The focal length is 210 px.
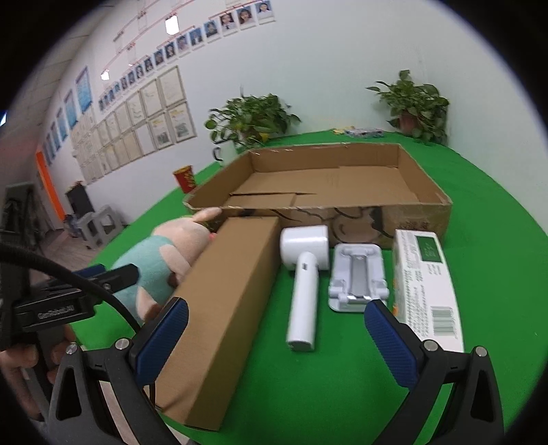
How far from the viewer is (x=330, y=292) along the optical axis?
21.7 cm

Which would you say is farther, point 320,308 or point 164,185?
point 164,185

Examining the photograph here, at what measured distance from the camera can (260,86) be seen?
109.7 cm

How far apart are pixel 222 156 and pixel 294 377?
0.846 metres

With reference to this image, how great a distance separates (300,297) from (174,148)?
72.24 inches

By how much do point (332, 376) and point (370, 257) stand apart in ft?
0.485

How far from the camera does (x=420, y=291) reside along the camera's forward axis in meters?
0.169

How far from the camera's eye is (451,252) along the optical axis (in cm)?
23.5

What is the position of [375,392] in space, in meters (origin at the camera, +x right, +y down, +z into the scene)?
(0.089, 0.138, 0.132)

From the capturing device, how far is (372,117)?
3.360 ft

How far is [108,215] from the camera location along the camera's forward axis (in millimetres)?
2238

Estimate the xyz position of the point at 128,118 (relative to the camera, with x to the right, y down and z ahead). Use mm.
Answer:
(-1483, -1187, 1477)

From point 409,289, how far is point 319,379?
123mm

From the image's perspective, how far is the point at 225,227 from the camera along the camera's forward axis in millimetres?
284

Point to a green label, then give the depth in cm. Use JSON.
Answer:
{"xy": [429, 249], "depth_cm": 20.3}

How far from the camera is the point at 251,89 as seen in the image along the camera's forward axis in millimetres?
1125

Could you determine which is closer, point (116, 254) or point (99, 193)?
point (116, 254)

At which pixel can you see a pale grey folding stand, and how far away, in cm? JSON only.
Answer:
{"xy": [357, 277], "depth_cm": 22.1}

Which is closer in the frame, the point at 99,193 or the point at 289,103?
the point at 289,103
